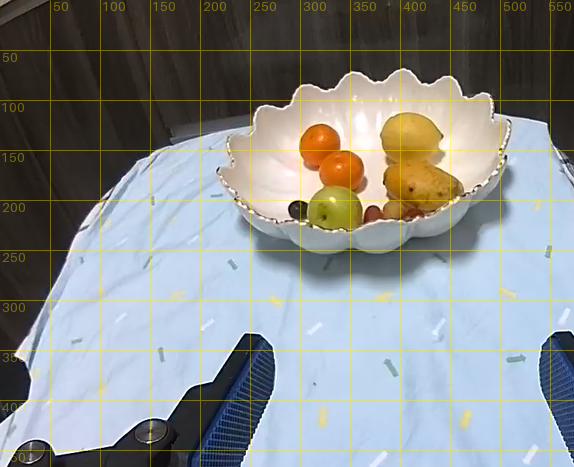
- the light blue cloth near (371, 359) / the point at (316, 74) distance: 52 cm.
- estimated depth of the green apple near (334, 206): 38 cm.
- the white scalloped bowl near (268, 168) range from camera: 50 cm.
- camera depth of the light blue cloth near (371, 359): 32 cm.
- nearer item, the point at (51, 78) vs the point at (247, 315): The point at (247, 315).
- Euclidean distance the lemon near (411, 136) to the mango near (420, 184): 7 cm.
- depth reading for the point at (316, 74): 70 cm.
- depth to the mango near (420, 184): 39 cm.
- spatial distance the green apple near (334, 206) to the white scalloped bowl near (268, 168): 14 cm.
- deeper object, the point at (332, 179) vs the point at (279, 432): The point at (332, 179).
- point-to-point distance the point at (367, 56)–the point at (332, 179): 32 cm.
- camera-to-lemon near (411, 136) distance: 44 cm.
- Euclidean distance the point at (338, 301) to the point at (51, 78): 77 cm.
